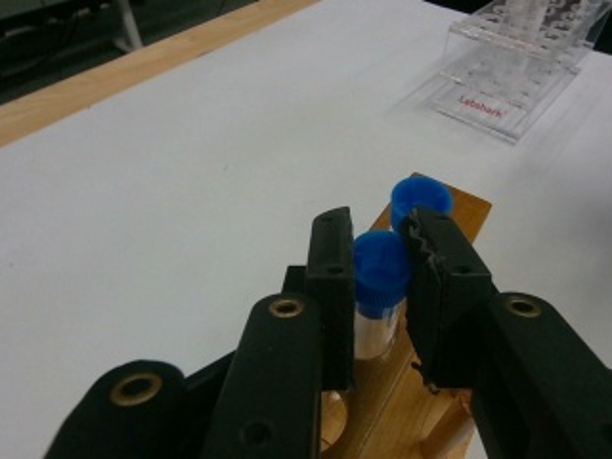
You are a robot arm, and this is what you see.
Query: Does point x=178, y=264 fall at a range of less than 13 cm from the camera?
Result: Nope
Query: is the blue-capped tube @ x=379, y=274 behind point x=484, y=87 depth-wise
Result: Nope
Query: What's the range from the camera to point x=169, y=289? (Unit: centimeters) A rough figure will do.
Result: 24 cm
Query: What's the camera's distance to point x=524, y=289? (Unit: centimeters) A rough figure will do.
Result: 23 cm
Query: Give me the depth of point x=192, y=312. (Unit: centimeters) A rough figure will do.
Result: 23 cm
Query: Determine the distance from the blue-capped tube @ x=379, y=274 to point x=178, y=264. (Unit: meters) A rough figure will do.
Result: 0.19 m
